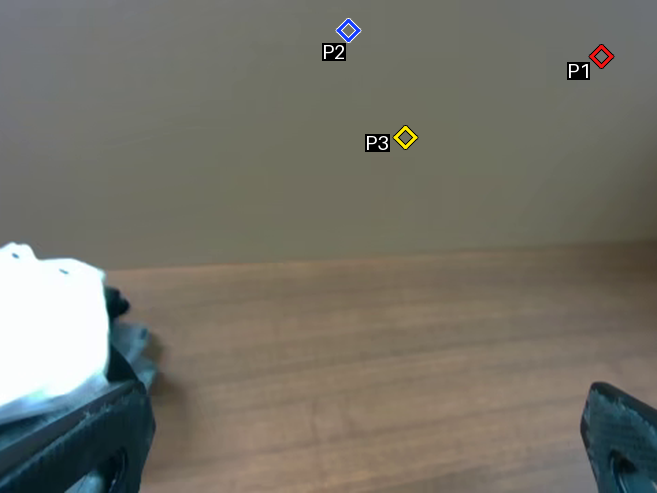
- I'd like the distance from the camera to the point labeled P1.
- ~59.3 centimeters
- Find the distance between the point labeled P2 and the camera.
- ~53.1 centimeters
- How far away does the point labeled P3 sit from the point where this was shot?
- ~61.5 centimeters
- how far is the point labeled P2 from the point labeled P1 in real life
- ~36.9 centimeters
